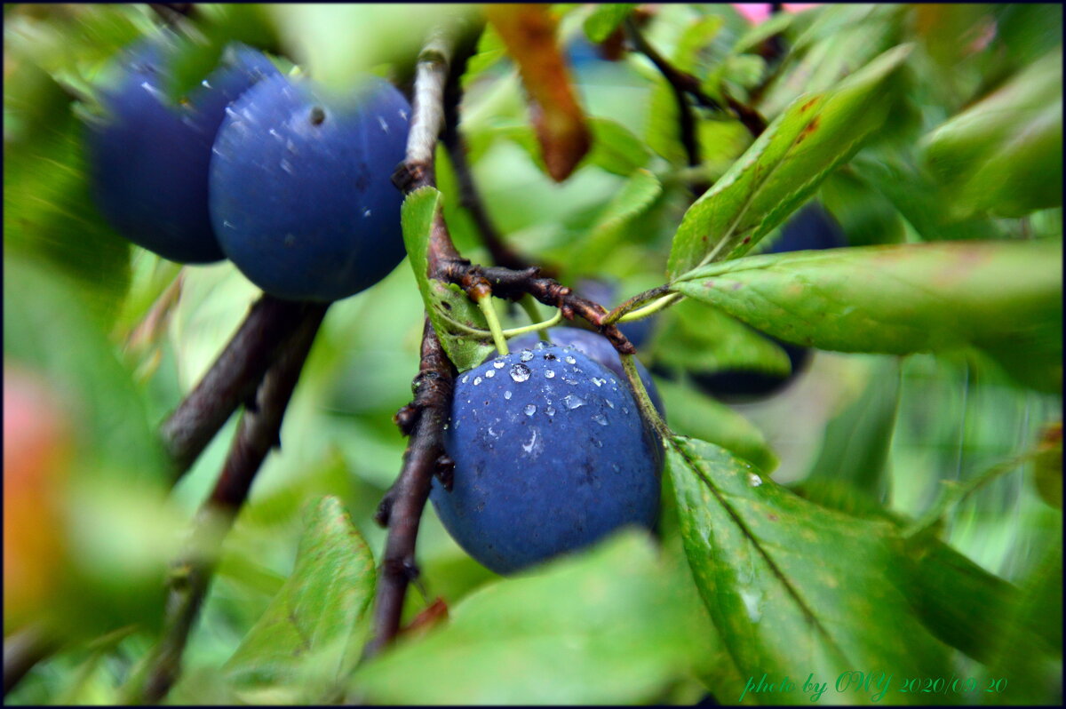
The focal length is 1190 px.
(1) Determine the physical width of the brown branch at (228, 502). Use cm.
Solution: 0.6cm
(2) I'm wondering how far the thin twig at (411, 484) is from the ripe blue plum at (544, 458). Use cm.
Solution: 2.2cm
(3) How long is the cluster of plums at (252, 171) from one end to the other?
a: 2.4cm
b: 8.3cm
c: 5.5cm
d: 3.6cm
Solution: c: 5.5cm
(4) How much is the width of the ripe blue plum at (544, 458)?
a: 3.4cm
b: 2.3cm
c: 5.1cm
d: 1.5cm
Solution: a: 3.4cm
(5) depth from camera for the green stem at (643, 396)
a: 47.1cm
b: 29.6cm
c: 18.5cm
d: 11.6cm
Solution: c: 18.5cm
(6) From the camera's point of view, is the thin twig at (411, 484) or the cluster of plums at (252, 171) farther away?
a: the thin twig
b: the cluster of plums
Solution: b: the cluster of plums
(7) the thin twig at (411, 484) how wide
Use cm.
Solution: 0.7cm
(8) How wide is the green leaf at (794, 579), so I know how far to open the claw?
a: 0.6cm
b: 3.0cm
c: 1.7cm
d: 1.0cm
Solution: b: 3.0cm
